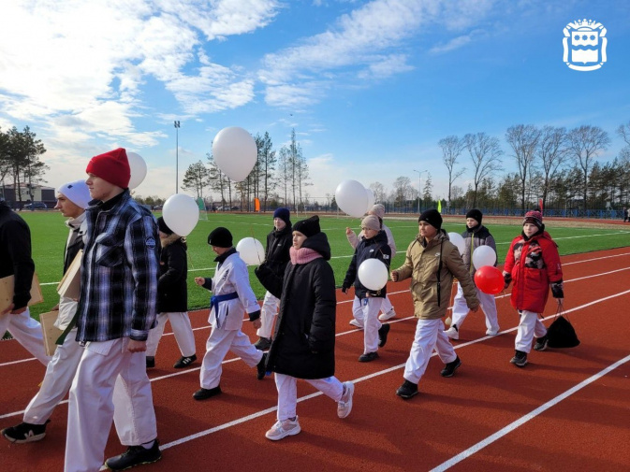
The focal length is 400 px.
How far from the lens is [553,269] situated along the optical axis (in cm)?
507

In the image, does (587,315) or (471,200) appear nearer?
(587,315)

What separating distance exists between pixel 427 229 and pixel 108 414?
11.5ft

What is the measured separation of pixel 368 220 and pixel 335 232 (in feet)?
78.7

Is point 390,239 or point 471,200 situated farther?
point 471,200

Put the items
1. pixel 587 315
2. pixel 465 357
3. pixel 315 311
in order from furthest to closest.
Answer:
pixel 587 315, pixel 465 357, pixel 315 311

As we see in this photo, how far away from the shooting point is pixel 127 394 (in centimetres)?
309

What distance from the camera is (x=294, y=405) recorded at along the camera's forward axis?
140 inches

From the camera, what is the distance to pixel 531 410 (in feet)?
13.4

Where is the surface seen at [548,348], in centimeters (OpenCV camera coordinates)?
(349, 168, 595)

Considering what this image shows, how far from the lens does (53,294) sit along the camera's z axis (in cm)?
896

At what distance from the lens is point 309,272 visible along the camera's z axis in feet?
11.2

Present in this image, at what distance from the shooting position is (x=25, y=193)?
256 feet

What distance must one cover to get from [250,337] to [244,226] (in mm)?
30153

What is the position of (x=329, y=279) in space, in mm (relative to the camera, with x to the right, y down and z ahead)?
(125, 368, 3330)

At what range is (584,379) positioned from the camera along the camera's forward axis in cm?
487

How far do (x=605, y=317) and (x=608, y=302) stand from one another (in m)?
1.54

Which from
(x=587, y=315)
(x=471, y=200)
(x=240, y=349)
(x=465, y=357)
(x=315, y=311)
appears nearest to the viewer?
(x=315, y=311)

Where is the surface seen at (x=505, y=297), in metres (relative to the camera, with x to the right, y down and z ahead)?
(4.43, 1.44, 9.27)

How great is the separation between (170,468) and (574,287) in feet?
36.0

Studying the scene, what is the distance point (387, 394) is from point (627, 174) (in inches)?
2839

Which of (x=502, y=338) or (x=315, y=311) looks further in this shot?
(x=502, y=338)

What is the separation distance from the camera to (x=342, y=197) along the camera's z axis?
6.87 m
